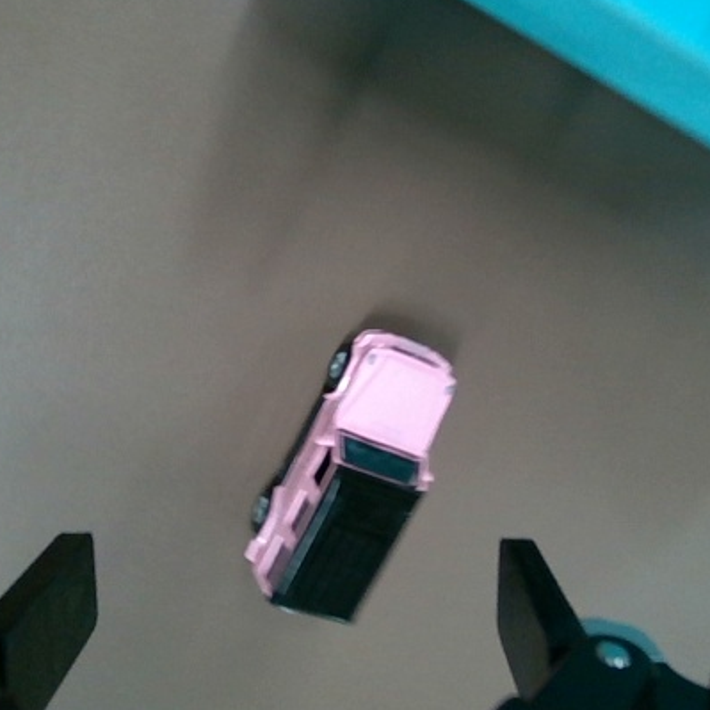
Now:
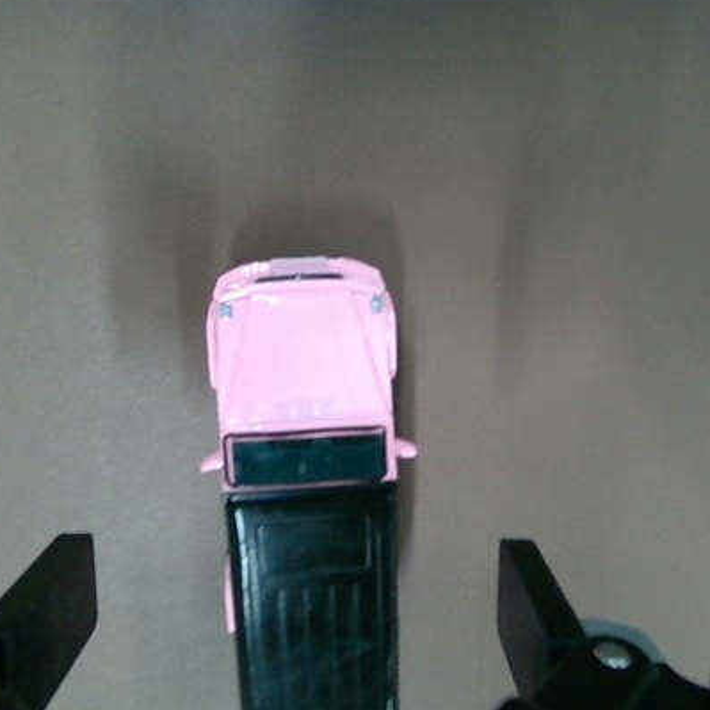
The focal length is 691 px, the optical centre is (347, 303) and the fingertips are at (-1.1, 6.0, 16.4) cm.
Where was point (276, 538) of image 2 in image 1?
[348, 498]
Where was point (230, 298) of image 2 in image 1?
[376, 353]
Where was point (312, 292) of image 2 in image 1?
[420, 370]
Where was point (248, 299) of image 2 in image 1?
[386, 359]
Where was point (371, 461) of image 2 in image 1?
[408, 475]
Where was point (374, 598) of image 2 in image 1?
[380, 551]
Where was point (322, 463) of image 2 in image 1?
[384, 465]
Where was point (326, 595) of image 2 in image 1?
[358, 540]
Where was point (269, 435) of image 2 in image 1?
[362, 438]
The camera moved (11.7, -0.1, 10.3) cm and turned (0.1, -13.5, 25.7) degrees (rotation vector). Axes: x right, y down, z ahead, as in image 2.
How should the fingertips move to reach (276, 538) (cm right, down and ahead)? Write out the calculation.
In image 1: (348, 498)
Lens distortion: small
With the camera's turn undone = (348, 498) rotated by (-0.1, 13.5, -25.7) degrees = (599, 450)
Parallax in x = 599 − 276 = 323 px
Pixels from centre = 599 − 347 = 252 px
Depth = (focal length × move right − pixels from centre × move ahead) / parallax = (691 × 11.7 − 252 × 10.3) / 323 = (8084.7 − 2595.6) / 323 = 5489.1 / 323 = 17.0 cm
Right of the camera = (x − centre x) × depth / focal length = (276 − 347) × 17.0 / 691 = -1.7 cm
Down from the camera = (y − centre y) × depth / focal length = (538 − 303) × 17.0 / 691 = 5.8 cm
From the fingertips = (right, down, depth) − fingertips = (-1.7, 5.8, 17.0) − (-1.1, 6.0, 16.4) = (-0.6, -0.2, 0.6) cm
If I closed now, would that point be between the fingertips? maybe
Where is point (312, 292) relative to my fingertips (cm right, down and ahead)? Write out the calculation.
In image 1: (420, 370)
Lens distortion: small
With the camera's turn undone = (420, 370) rotated by (-0.1, 13.5, -25.7) degrees = (611, 297)
Parallax in x = 611 − 312 = 299 px
Pixels from centre = 611 − 347 = 264 px
Depth = (focal length × move right − pixels from centre × move ahead) / parallax = (691 × 11.7 − 264 × 10.3) / 299 = (8084.7 − 2719.2) / 299 = 5365.5 / 299 = 17.9 cm
Right of the camera = (x − centre x) × depth / focal length = (312 − 347) × 17.9 / 691 = -0.9 cm
Down from the camera = (y − centre y) × depth / focal length = (292 − 303) × 17.9 / 691 = -0.3 cm
From the fingertips = (right, down, depth) − fingertips = (-0.9, -0.3, 17.9) − (-1.1, 6.0, 16.4) = (0.2, -6.3, 1.5) cm
If I closed now, would that point be between the fingertips? no
